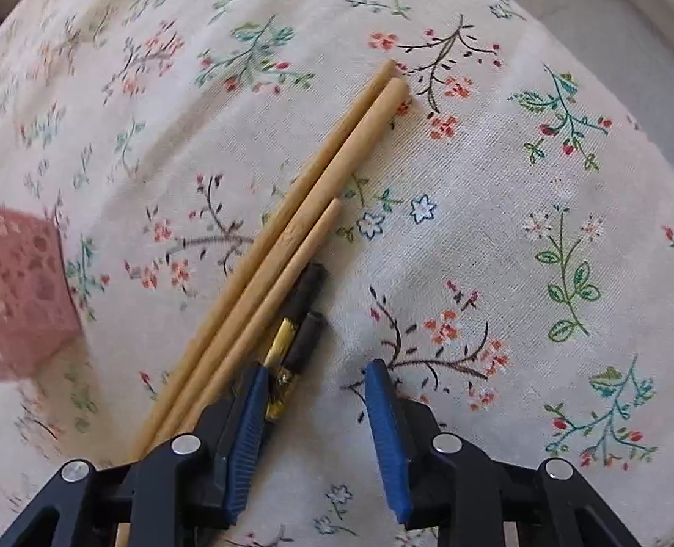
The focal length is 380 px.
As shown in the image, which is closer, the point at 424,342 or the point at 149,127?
the point at 424,342

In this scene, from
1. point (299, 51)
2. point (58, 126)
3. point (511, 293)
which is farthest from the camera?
point (58, 126)

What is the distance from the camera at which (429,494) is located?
0.064 meters

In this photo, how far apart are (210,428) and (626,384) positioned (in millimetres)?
134

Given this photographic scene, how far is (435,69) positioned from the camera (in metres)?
0.122

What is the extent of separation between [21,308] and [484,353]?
0.568 feet

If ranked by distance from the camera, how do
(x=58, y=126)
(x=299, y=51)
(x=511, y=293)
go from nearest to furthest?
(x=511, y=293) < (x=299, y=51) < (x=58, y=126)

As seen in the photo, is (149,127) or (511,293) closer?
(511,293)

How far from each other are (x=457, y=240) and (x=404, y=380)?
4.8 cm

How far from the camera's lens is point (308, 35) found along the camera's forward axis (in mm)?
133

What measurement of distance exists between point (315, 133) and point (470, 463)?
11.4 centimetres

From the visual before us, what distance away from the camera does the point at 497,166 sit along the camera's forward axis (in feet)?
0.379

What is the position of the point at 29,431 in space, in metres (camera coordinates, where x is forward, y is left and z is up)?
(0.152, 0.181, -0.093)

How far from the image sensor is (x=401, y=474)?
0.220 feet

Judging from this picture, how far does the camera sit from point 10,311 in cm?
10.4

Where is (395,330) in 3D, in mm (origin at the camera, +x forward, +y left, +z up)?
(119, -19, -18)

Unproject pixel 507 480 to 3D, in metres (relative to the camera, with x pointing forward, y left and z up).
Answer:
(0.067, -0.038, -0.044)

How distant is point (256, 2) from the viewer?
0.140 m

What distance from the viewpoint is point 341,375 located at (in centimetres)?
12.1

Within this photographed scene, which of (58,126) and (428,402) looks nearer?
(428,402)

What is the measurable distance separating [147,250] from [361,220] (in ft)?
0.285

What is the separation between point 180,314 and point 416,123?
111 millimetres

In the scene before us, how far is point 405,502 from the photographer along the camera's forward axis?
0.062 metres
